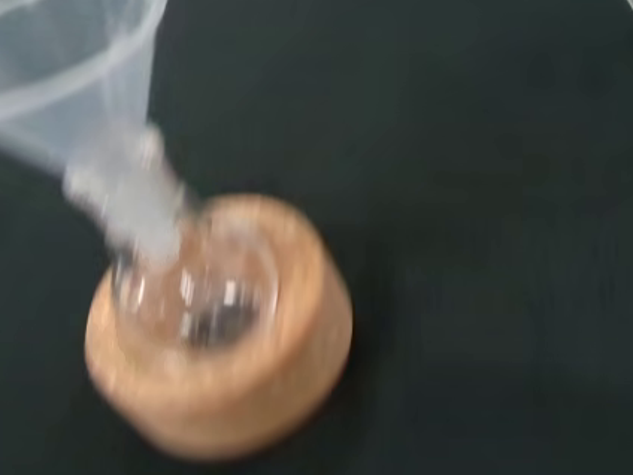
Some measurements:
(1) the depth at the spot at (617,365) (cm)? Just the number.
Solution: 25.8
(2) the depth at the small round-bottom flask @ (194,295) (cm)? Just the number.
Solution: 26.9
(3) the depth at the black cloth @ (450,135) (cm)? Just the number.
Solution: 33.3
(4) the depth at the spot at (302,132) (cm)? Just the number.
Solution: 35.9
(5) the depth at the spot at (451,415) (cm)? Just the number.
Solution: 26.4
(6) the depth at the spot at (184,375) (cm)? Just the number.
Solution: 26.3
